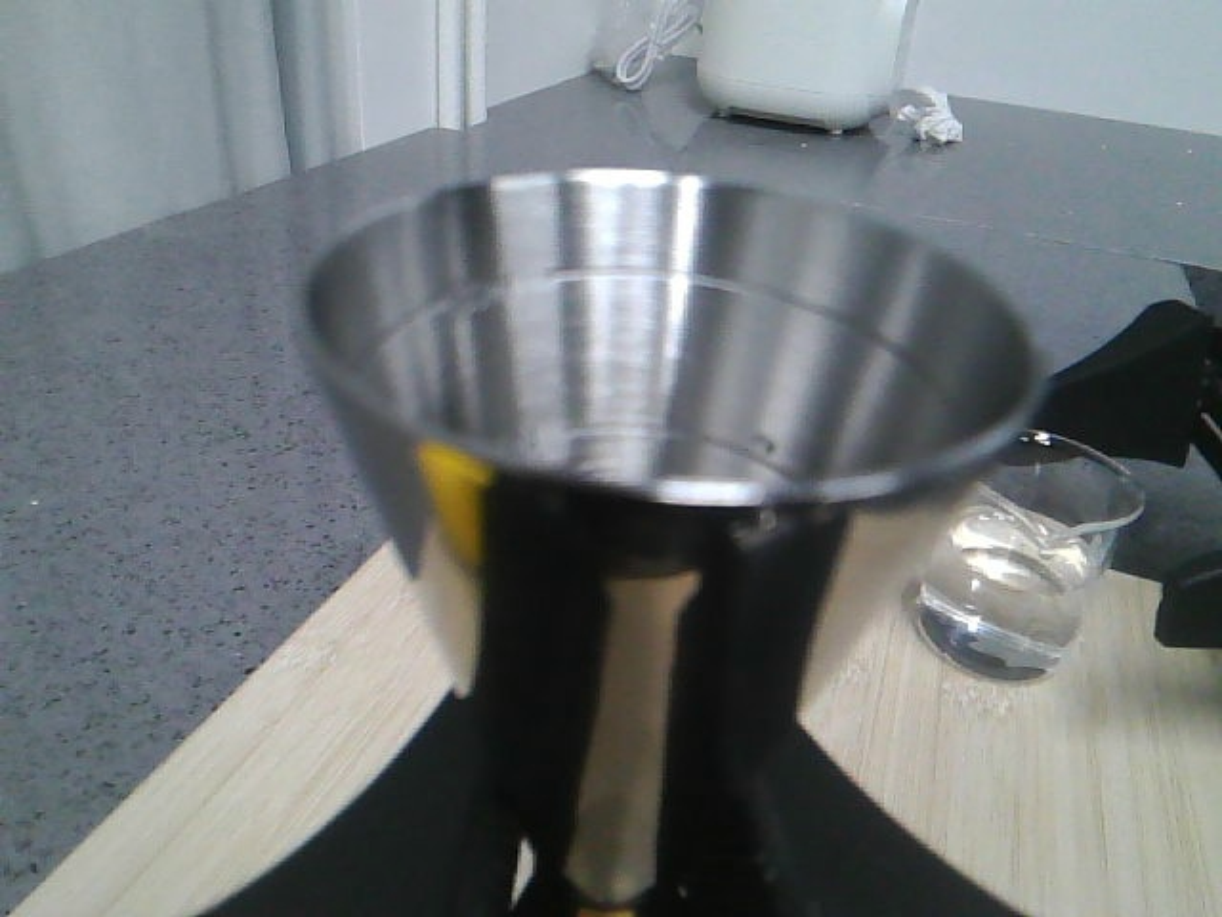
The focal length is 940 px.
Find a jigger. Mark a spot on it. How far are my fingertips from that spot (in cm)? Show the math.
Where the fingertips would meet: pixel (608, 687), depth ≈ 11.6 cm
Jigger: pixel (669, 421), depth ≈ 12.1 cm
Forward = object depth − fingertip depth = 12.1 − 11.6 = 0.5 cm
Right of the fingertips ≈ 0.8 cm
Down from the fingertips ≈ -3.3 cm
Total distance = √(forward² + right² + down²) = √(0.5² + 0.8² + (-3.3)²) = 3.4 cm
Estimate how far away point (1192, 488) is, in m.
0.421
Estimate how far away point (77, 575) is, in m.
0.310
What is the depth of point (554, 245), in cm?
11.1
